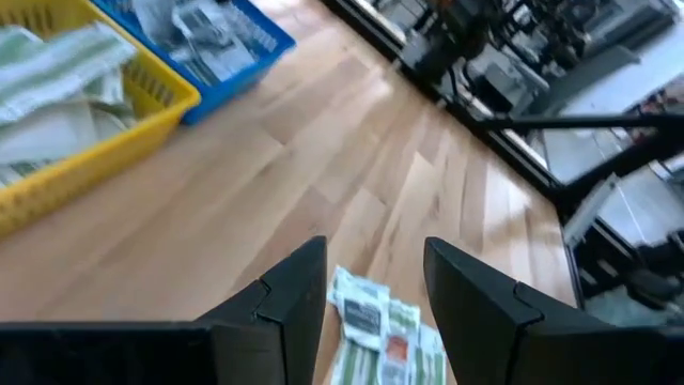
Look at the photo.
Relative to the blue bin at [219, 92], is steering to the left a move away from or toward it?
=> toward
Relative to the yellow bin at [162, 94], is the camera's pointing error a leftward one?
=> no
